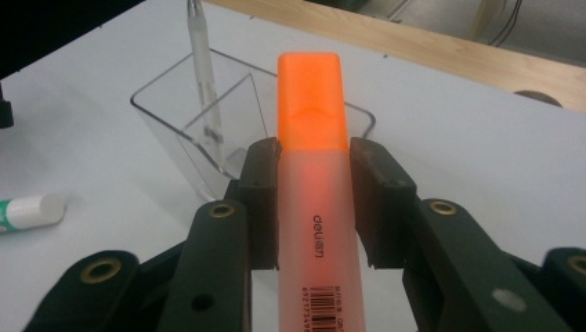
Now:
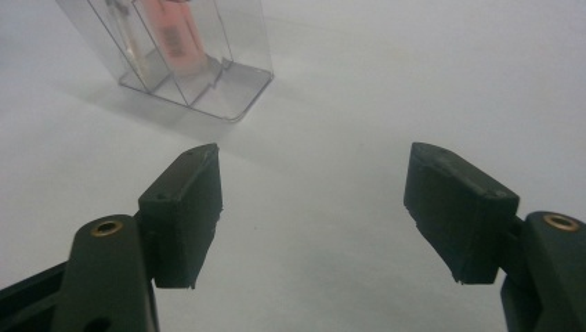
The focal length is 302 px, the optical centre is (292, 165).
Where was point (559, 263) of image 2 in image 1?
on the gripper
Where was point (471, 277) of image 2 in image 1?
on the gripper
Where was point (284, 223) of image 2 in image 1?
out of view
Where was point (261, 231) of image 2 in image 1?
out of view
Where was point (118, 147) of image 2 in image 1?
hidden
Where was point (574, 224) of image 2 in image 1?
on the gripper
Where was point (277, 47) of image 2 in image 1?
hidden
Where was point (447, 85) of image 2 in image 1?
hidden
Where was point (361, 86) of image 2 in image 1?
hidden
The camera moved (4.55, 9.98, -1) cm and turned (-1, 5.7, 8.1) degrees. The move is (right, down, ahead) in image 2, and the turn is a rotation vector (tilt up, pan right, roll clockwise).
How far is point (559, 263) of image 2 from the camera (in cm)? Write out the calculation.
Match in image 1: it moves with the camera, so can't triangulate
Estimated depth ≈ 5.5 cm
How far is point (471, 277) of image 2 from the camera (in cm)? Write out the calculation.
Match in image 1: it moves with the camera, so can't triangulate
Estimated depth ≈ 7.6 cm
